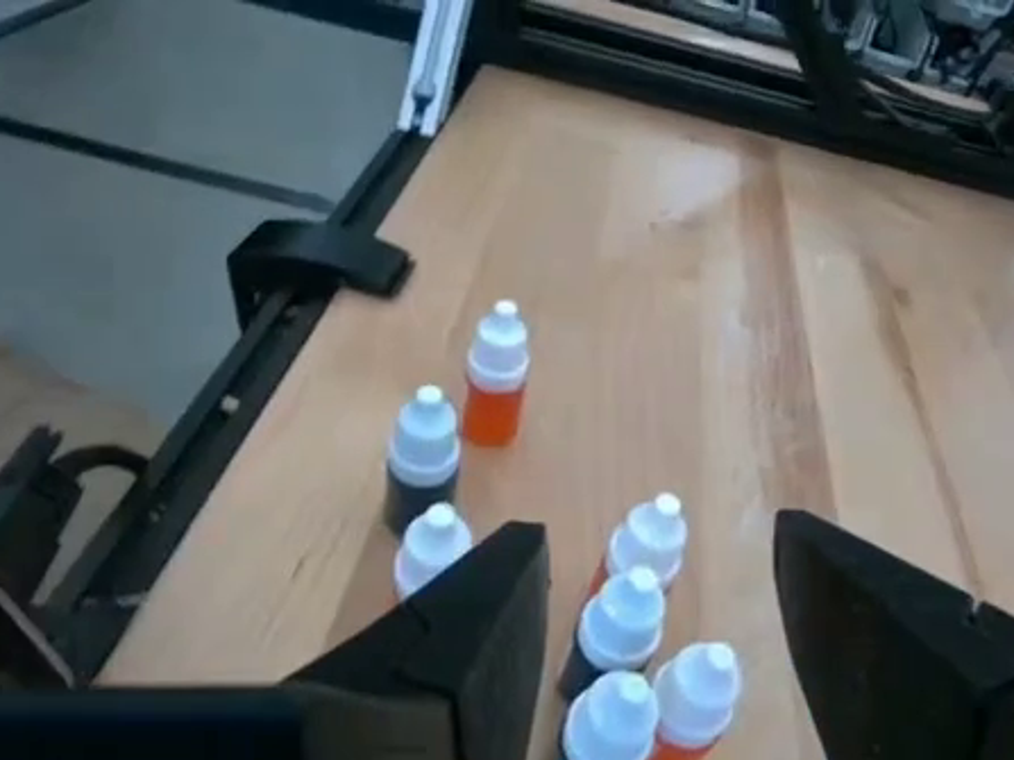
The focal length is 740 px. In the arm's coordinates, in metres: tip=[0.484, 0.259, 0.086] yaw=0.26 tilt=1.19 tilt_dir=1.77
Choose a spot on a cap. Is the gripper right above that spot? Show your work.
Cap: at (606, 740)
Going straight down, the gripper lands at: (610, 686)
Offset right in the picture ≈ 0.001 m
Offset up in the picture ≈ -0.008 m
Picture right, in the arm's axes = (cos(yaw), sin(yaw)) = (cos(0.26), sin(0.26)) = (0.966, 0.257)
Picture up, in the arm's axes = (-sin(yaw), cos(yaw)) = (-0.257, 0.966)
Move = offset right × picture right + offset up × picture up = 0.001 × (0.966, 0.257) + (-0.008) × (-0.257, 0.966) = (0.003, -0.007) m
New position = tip + move = (0.484, 0.259) + (0.003, -0.007) = (0.487, 0.252) m
Length of the move = √(0.003² + (-0.007)²) = 0.008 m
Lined up (within 0.02 m)? 0.008 < 0.02, so yes
